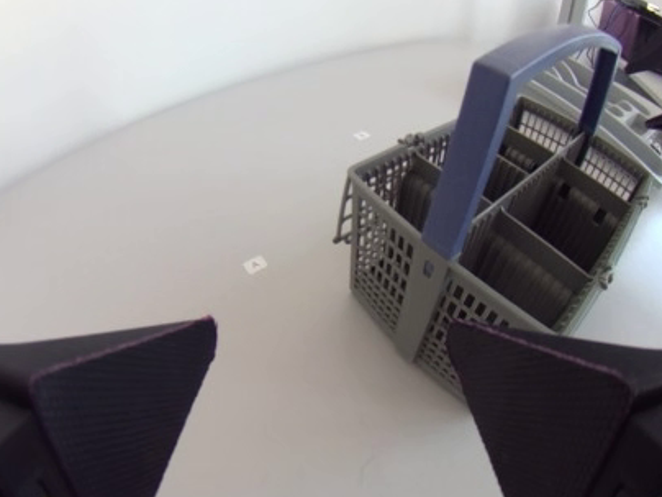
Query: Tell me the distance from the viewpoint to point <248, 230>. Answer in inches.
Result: 13.6 inches
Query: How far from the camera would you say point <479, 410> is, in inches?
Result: 3.3 inches
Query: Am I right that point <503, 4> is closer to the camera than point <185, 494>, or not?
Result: No
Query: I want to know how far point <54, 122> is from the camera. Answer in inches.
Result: 16.9 inches
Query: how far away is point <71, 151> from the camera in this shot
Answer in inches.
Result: 18.4 inches
